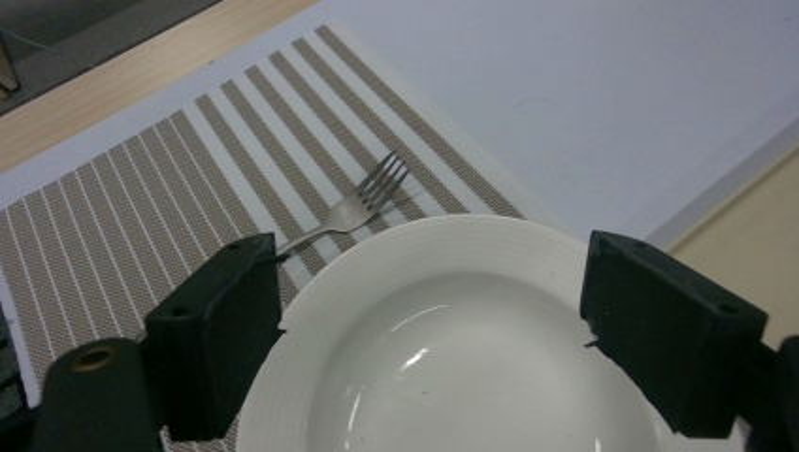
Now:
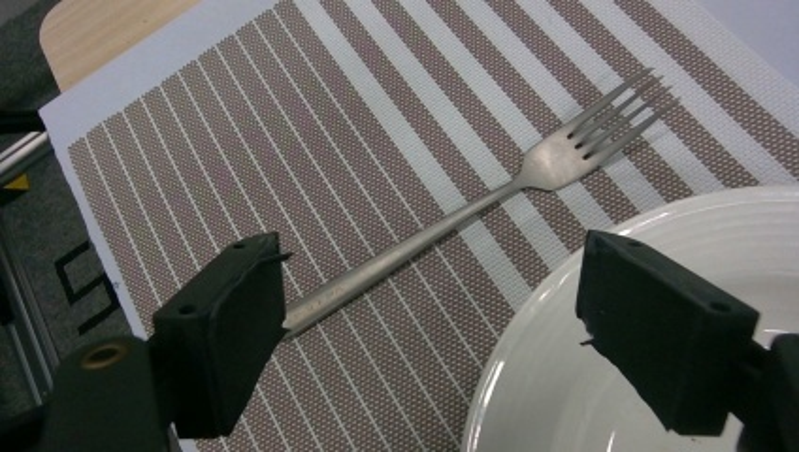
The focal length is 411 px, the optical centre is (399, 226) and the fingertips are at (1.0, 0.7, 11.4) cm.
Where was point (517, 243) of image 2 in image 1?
[321, 270]
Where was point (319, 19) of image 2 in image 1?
[201, 125]
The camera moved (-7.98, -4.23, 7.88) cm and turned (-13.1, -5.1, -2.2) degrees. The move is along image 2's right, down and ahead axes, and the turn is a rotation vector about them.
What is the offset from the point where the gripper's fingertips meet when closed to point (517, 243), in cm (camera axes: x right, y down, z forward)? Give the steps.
Same point in image 1: (321, 270)
Lens distortion: small
With the camera's turn undone = (321, 270) rotated by (13.1, 5.1, 2.2) degrees = (359, 173)
Parallax in x = 359 − 517 = -158 px
Pixels from centre = 359 − 399 = -40 px
Depth = (focal length × move right − pixels from centre × move ahead) ÷ parallax = (411 × (-7.98) − (-40) × 7.88) ÷ (-158) = (-3279.78 − (-315.2)) ÷ (-158) = -2964.58 ÷ (-158) = 18.8 cm
Right of the camera = (x − centre x) × depth ÷ focal length = (517 − 399) × 18.8 ÷ 411 = 5.4 cm
Down from the camera = (y − centre y) × depth ÷ focal length = (243 − 226) × 18.8 ÷ 411 = 0.8 cm
Offset = (right, down, depth) − fingertips = (5.4, 0.8, 18.8) − (1.0, 0.7, 11.4) = (4.4, 0.1, 7.4) cm
Between the fingers? no
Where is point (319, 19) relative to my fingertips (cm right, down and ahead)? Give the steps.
Same point in image 1: (201, 125)
Lens distortion: small
With the camera's turn undone = (201, 125) rotated by (13.1, 5.1, 2.2) degrees = (235, 16)
Parallax in x = 235 − 319 = -84 px
Pixels from centre = 235 − 399 = -164 px
Depth = (focal length × move right − pixels from centre × move ahead) ÷ parallax = (411 × (-7.98) − (-164) × 7.88) ÷ (-84) = (-3279.78 − (-1292.32)) ÷ (-84) = -1987.46 ÷ (-84) = 23.7 cm
Right of the camera = (x − centre x) × depth ÷ focal length = (319 − 399) × 23.7 ÷ 411 = -4.6 cm
Down from the camera = (y − centre y) × depth ÷ focal length = (19 − 226) × 23.7 ÷ 411 = -11.9 cm
Offset = (right, down, depth) − fingertips = (-4.6, -11.9, 23.7) − (1.0, 0.7, 11.4) = (-5.6, -12.6, 12.3) cm
Between the fingers? no
